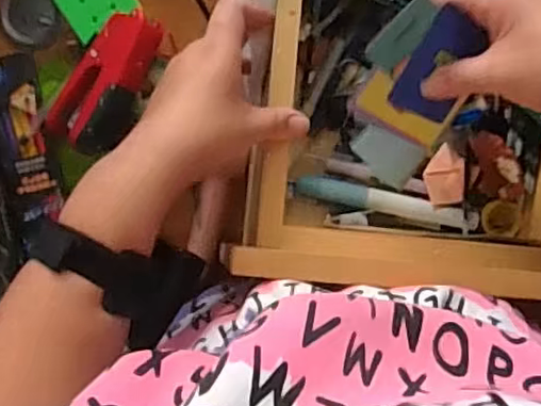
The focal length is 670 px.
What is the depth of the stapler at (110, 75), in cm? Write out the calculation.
Edge pixels: (152, 20), (71, 146)
Physical size: about 12.1 cm
Size in pixels = sqrt((152 - 71)^2 + (146 - 20)^2) = 150 px
Distance = focal length * physical size / size in pixels = 670 * 12.1 / 150 = 54.0 cm
